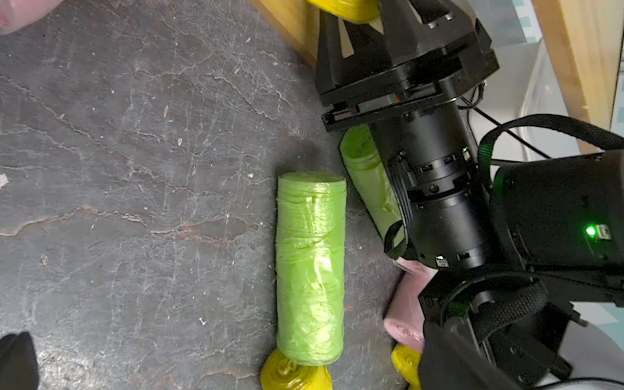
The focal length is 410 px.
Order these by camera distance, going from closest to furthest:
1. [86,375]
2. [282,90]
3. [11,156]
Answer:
[11,156] → [86,375] → [282,90]

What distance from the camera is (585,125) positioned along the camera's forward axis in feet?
0.934

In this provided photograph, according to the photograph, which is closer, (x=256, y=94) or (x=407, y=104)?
(x=407, y=104)

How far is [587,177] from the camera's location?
9.64 inches

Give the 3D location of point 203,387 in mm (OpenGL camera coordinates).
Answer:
(-80, -128, -302)

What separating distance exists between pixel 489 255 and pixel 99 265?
9.36 inches

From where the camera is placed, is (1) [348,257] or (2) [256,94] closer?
(2) [256,94]

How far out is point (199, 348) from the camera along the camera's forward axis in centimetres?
29.4

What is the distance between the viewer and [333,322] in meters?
0.335

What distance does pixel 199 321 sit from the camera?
28.9 centimetres

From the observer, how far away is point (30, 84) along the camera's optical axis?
17.4cm

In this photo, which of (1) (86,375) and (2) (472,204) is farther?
(2) (472,204)

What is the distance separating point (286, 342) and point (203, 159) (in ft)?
0.498

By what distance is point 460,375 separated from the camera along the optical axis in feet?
0.296

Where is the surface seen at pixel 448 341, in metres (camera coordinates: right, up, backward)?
(0.026, -0.027, -0.098)

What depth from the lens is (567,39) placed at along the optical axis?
235 mm

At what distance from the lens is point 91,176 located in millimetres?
208

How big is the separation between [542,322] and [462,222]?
3.18 inches

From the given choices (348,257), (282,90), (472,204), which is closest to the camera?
(472,204)

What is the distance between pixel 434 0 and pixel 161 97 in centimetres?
17.9

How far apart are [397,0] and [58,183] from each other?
0.212 meters

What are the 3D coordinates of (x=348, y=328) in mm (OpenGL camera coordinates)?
(31, -122, -451)

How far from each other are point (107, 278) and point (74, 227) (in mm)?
37
